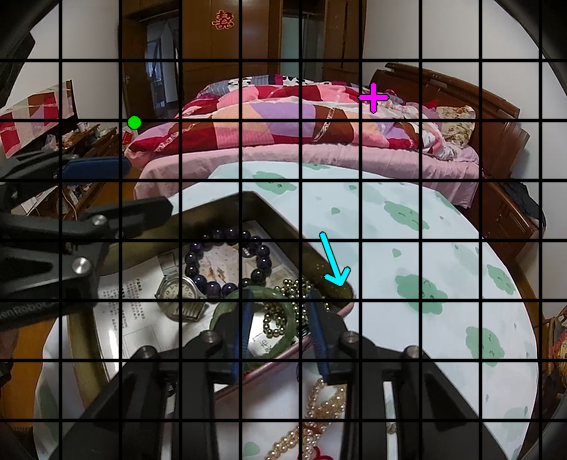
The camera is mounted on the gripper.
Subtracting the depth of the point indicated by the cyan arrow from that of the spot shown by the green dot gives two thousand forty-two millimetres.
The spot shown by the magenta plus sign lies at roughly one thousand one hundred thirty millimetres from the camera.
